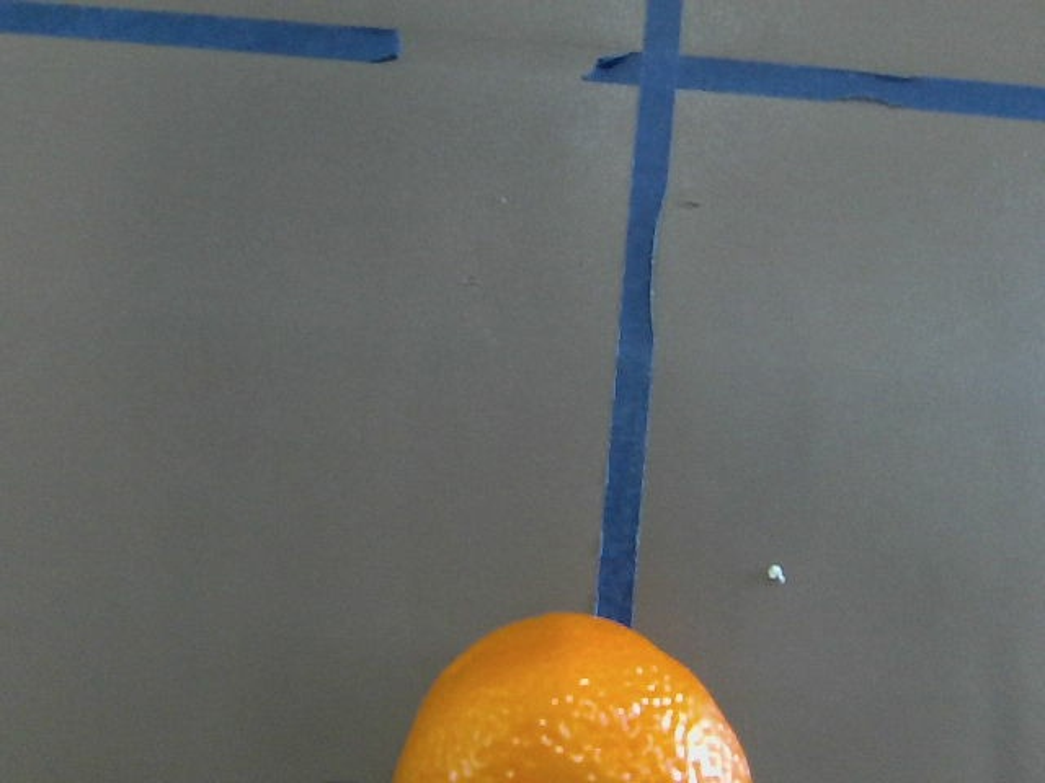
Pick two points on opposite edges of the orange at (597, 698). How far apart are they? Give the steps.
Actual span ≈ 6.1 cm
Endpoints: (425, 698), (712, 698)
Span in the image = 712 - 425 = 287 px
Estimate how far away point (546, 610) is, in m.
0.194
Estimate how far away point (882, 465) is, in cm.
19.8
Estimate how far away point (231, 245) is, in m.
0.204
